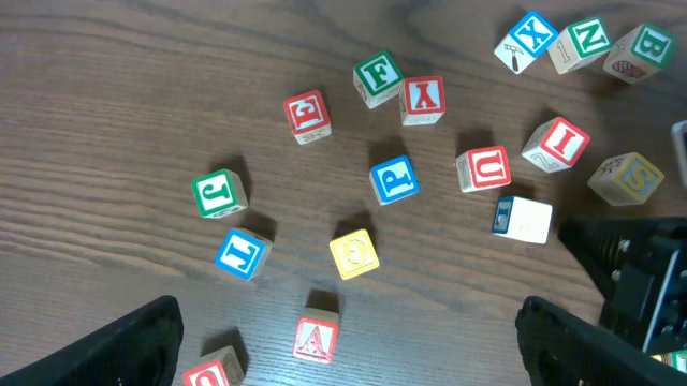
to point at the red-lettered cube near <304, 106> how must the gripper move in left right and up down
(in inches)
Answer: 1.3 in to the left, 0.5 in up
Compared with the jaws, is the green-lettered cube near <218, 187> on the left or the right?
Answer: Left
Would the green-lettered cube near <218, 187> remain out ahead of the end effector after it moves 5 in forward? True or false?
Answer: True
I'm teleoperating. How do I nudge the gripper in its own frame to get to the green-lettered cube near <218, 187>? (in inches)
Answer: 3.8 in to the left, 1.6 in down, 6.7 in forward
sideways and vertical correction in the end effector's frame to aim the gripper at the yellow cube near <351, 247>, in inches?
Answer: 0.2 in to the right, 3.1 in down
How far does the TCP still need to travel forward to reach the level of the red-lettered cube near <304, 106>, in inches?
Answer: 8.0 in
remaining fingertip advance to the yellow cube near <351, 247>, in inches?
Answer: 5.8 in
